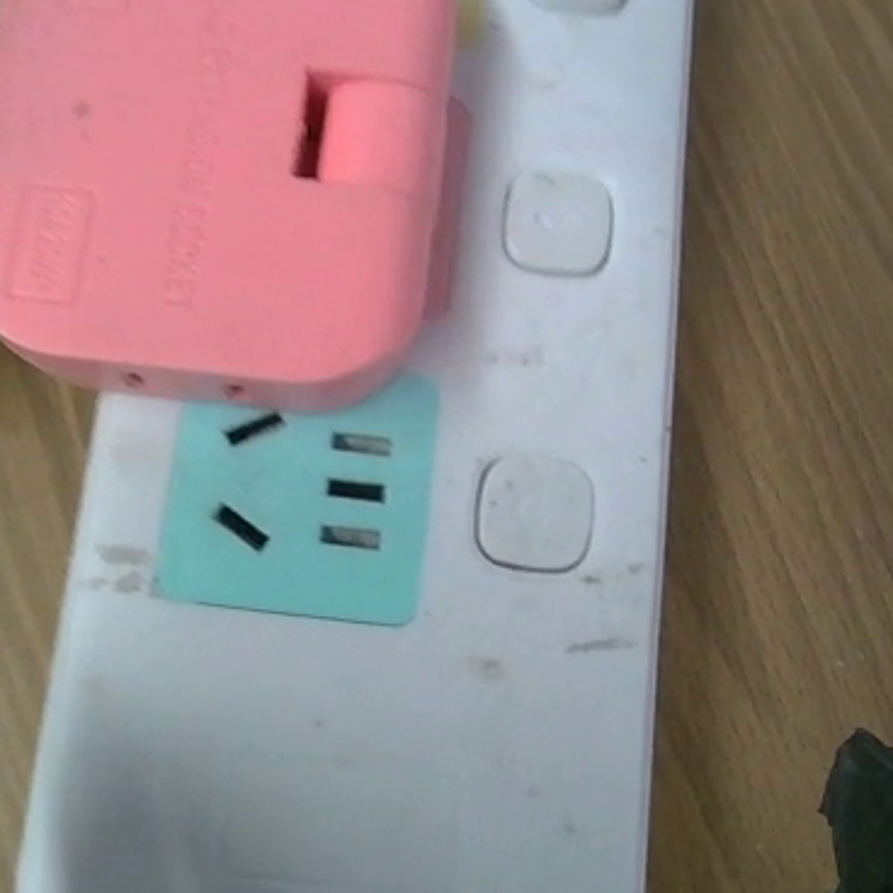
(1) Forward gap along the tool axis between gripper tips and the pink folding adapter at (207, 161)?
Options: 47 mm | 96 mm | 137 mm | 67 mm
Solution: 47 mm
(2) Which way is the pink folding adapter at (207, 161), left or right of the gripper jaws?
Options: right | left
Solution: left
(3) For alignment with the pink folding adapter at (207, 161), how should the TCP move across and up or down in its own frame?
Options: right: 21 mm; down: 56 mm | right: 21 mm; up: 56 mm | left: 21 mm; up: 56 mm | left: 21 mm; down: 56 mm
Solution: left: 21 mm; up: 56 mm
